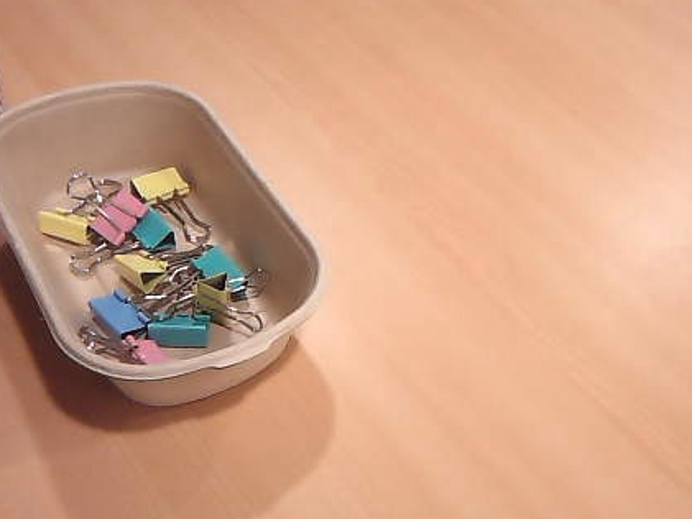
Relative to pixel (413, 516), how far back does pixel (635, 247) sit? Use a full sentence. Behind pixel (413, 516), at a greater camera distance, sits pixel (635, 247), by 129 millimetres.
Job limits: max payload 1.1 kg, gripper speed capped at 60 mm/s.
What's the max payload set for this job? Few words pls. 1.1 kg
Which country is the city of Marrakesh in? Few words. Morocco, in North Africa
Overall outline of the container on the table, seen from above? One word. Rectangular
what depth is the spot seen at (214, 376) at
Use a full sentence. The distance from the camera to the spot seen at (214, 376) is 316 millimetres.
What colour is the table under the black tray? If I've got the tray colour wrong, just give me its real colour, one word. Beige
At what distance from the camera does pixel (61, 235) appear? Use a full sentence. From the lens, pixel (61, 235) is about 388 millimetres away.
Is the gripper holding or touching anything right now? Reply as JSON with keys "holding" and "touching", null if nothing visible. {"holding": null, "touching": null}
